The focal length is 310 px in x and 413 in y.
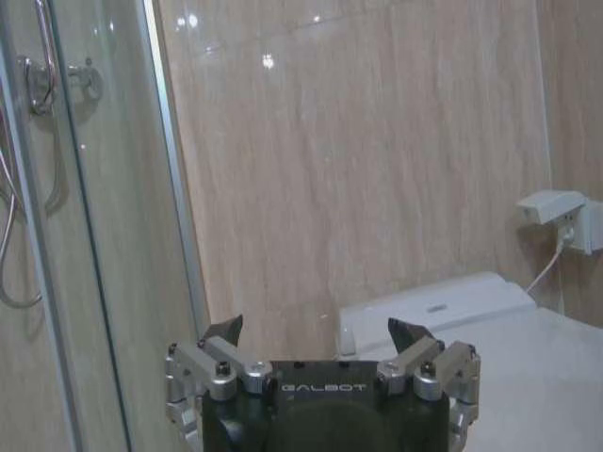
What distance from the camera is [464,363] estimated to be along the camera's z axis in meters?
0.15

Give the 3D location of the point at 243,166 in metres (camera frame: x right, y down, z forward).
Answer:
(-0.174, -0.138, 0.860)

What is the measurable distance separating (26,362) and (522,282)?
142.3 centimetres

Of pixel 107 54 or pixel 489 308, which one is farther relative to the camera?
pixel 107 54

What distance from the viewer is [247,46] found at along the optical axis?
2.759 feet

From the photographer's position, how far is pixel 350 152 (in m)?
0.85

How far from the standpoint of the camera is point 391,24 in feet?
2.72

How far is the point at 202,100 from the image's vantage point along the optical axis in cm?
85.1

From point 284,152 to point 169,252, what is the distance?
1.194 ft

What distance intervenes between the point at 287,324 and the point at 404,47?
2.168 ft

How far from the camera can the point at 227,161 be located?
2.820 ft

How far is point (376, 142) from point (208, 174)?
1.555ft

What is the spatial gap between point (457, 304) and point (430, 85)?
1.523 ft

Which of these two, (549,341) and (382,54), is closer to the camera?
(549,341)

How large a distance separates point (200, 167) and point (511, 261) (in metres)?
0.90

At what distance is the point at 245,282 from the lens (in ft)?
2.88

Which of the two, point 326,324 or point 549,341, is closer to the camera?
point 549,341

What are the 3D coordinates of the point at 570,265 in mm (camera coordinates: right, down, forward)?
(723, 67, 832)

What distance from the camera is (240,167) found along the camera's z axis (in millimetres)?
860

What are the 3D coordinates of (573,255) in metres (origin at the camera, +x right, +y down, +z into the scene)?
(0.722, 0.047, 0.821)

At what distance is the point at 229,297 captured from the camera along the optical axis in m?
0.88
